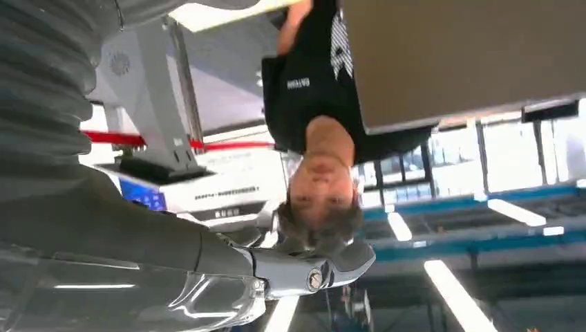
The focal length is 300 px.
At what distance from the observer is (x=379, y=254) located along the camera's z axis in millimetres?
4405

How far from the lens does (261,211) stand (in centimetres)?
777.6
